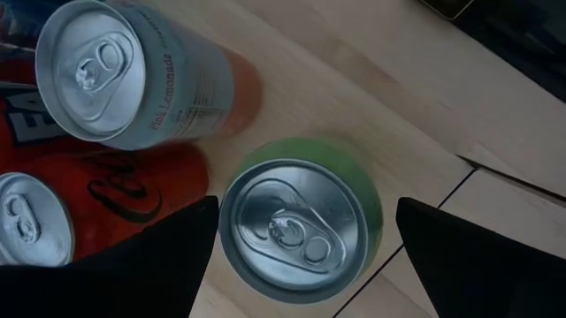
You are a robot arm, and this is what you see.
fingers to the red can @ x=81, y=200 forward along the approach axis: 2.3 cm.
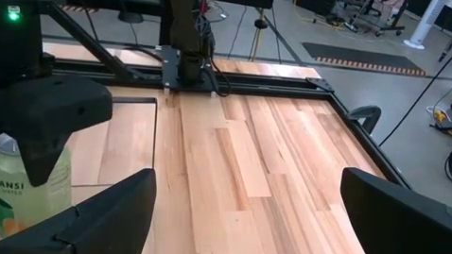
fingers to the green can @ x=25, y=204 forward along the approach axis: 12.2 cm.
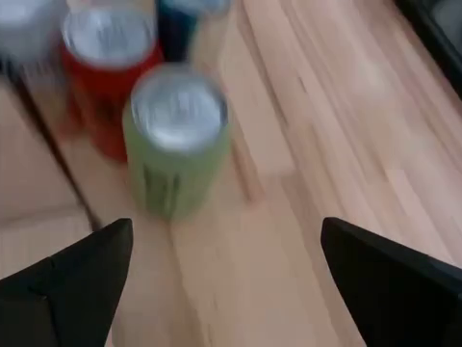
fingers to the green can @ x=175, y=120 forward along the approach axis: 7.3 cm.
